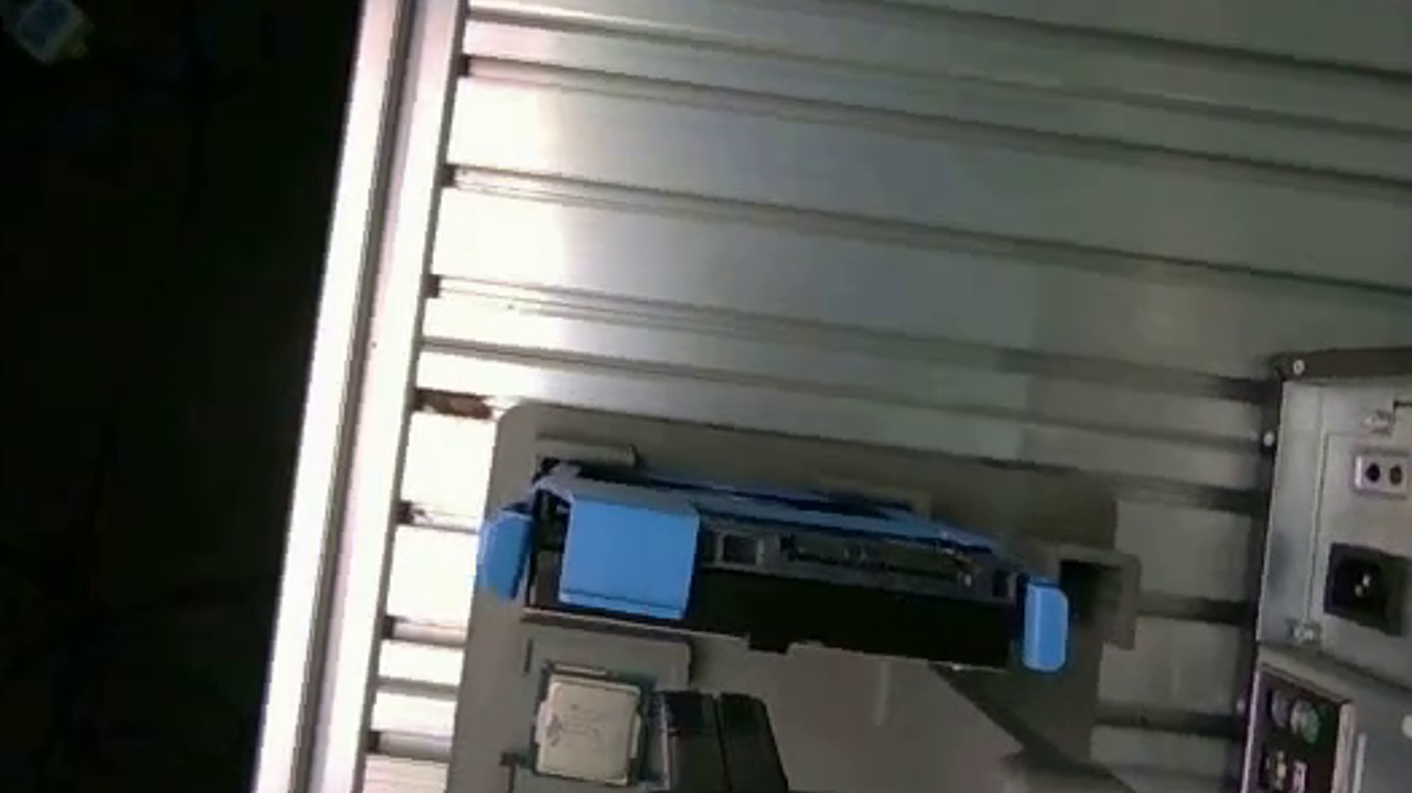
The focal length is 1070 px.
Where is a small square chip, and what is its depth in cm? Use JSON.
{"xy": [582, 729], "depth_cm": 34.7}
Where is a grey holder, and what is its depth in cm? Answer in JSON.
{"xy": [864, 463], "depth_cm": 37.1}
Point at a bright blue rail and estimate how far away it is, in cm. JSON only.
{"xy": [625, 549], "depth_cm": 21.3}
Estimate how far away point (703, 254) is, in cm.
37.7
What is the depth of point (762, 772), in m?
0.128
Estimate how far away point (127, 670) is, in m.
1.159
